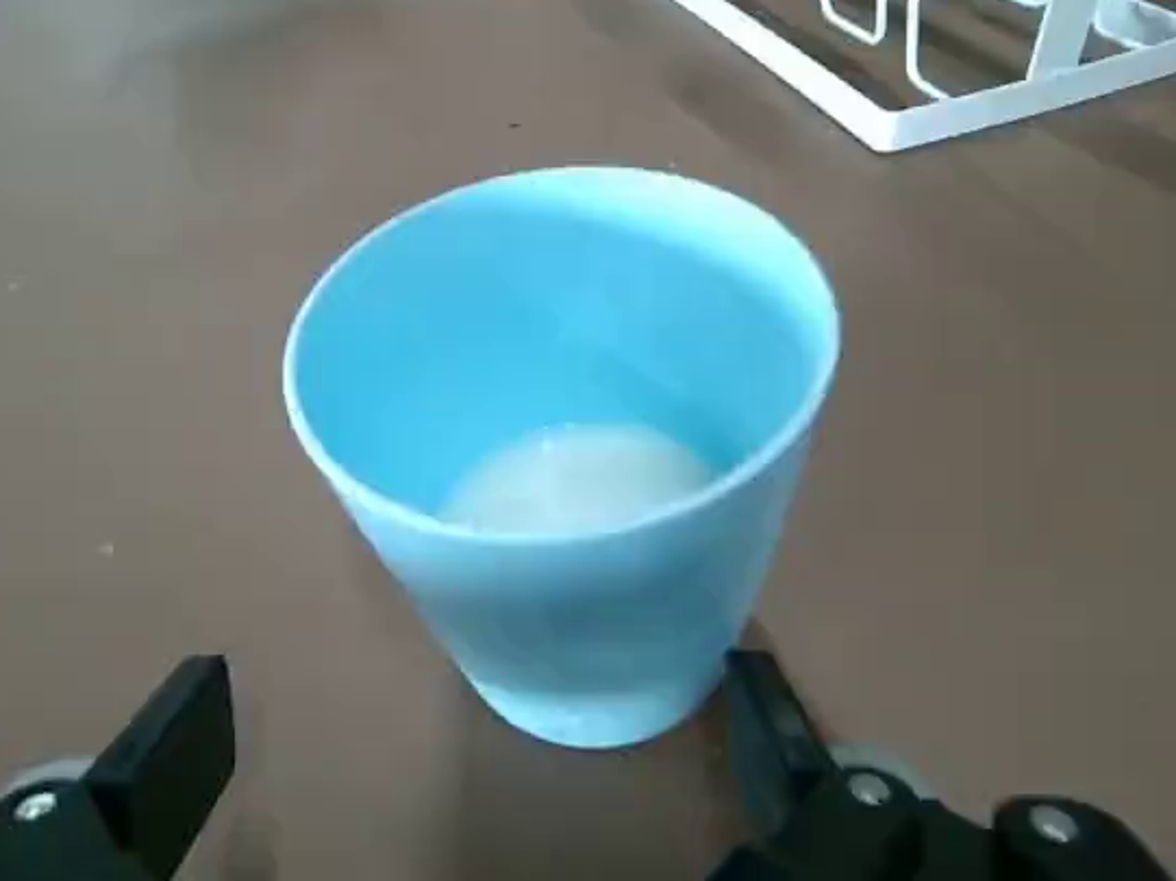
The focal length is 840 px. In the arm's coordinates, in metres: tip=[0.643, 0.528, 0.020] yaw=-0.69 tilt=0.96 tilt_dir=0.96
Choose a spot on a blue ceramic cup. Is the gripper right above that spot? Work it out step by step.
Blue ceramic cup: pixel (566, 457)
Where the gripper would land: (494, 681)
Error right in the image: about 0.017 m
Error up in the image: about 0.037 m
Image right, in the arm's axes = (cos(yaw), sin(yaw)) = (cos(-0.69), sin(-0.69)) = (0.771, -0.637)
Image up, in the arm's axes = (-sin(yaw), cos(yaw)) = (0.637, 0.771)
Move = error right * image right + error up * image up = 0.017 * (0.771, -0.637) + 0.037 * (0.637, 0.771) = (0.037, 0.018) m
New position = tip + move = (0.643, 0.528) + (0.037, 0.018) = (0.680, 0.546) m
Length of the move = sqrt(0.037^2 + 0.018^2) = 0.041 m
Lined up (within 0.02 m)? 0.041 >= 0.02, so no
